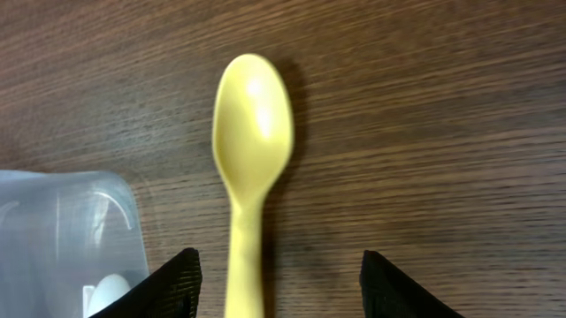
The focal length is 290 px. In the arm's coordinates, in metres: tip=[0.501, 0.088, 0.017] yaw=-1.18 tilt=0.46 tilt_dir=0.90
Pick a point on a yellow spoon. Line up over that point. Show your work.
Yellow spoon: pixel (252, 131)
Going straight down, the gripper lands at: (294, 239)
Gap right in the picture ~ -0.014 m
Gap up in the picture ~ 0.045 m
Picture right, in the arm's axes = (cos(yaw), sin(yaw)) = (cos(-1.18), sin(-1.18)) = (0.381, -0.925)
Picture up, in the arm's axes = (-sin(yaw), cos(yaw)) = (0.925, 0.381)
Move = gap right * picture right + gap up * picture up = -0.014 * (0.381, -0.925) + 0.045 * (0.925, 0.381) = (0.036, 0.030) m
Goal = tip + move = (0.501, 0.088) + (0.036, 0.030) = (0.537, 0.118) m
Length of the move = sqrt(0.036**2 + 0.030**2) = 0.047 m
Already lined up (within 0.02 m)? 0.047 >= 0.02, so no
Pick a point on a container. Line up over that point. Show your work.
Container: pixel (72, 242)
Going straight down, the gripper lands at: (294, 239)
Gap right in the picture ~ -0.118 m
Gap up in the picture ~ -0.012 m
Picture right, in the arm's axes = (cos(yaw), sin(yaw)) = (cos(-1.18), sin(-1.18)) = (0.381, -0.925)
Picture up, in the arm's axes = (-sin(yaw), cos(yaw)) = (0.925, 0.381)
Move = gap right * picture right + gap up * picture up = -0.118 * (0.381, -0.925) + (-0.012) * (0.925, 0.381) = (-0.056, 0.105) m
Goal = tip + move = (0.501, 0.088) + (-0.056, 0.105) = (0.445, 0.193) m
Length of the move = sqrt((-0.056)**2 + 0.105**2) = 0.119 m
Already lined up (within 0.02 m)? 0.119 >= 0.02, so no
